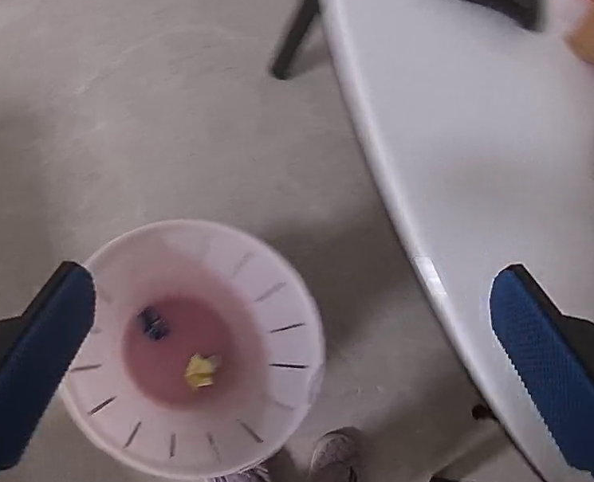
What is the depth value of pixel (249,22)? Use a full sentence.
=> In this image, the depth of pixel (249,22) is roughly 118.4 cm.
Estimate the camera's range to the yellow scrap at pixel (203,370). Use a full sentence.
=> The yellow scrap at pixel (203,370) has a depth from the camera of 66.2 cm.
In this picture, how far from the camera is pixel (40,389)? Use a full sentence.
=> Along the camera's viewing axis, pixel (40,389) is 8.5 cm out.
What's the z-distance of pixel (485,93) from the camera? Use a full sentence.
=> Pixel (485,93) is at a depth of 31.5 cm.
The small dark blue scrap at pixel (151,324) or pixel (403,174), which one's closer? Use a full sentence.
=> Between pixel (403,174) and the small dark blue scrap at pixel (151,324), the one more in the foreground is pixel (403,174).
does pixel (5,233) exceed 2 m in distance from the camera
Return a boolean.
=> False
